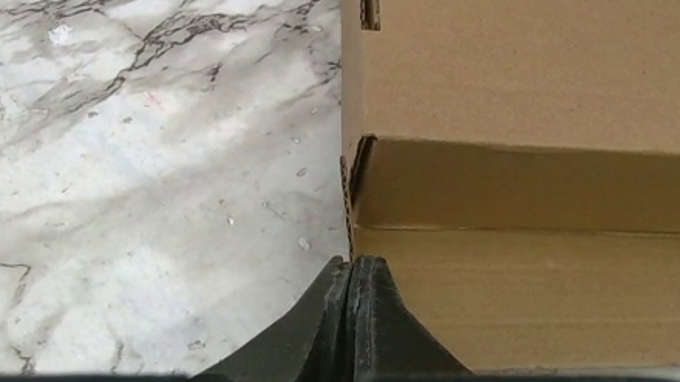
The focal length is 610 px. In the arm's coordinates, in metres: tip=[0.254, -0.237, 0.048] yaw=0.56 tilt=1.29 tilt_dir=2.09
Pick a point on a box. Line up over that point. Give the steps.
Box: pixel (606, 166)
Spot straight below the gripper: (342, 307)
Error right in the image: about 0.064 m
Error up in the image: about 0.027 m
Image right, in the arm's axes = (cos(yaw), sin(yaw)) = (cos(0.56), sin(0.56)) = (0.847, 0.531)
Image up, in the arm's axes = (-sin(yaw), cos(yaw)) = (-0.531, 0.847)
Move = error right * image right + error up * image up = 0.064 * (0.847, 0.531) + 0.027 * (-0.531, 0.847) = (0.040, 0.057) m
New position = tip + move = (0.254, -0.237) + (0.040, 0.057) = (0.294, -0.180) m
Distance to move = sqrt(0.040^2 + 0.057^2) = 0.070 m
Lined up before the move (within 0.02 m)? 0.070 >= 0.02, so no
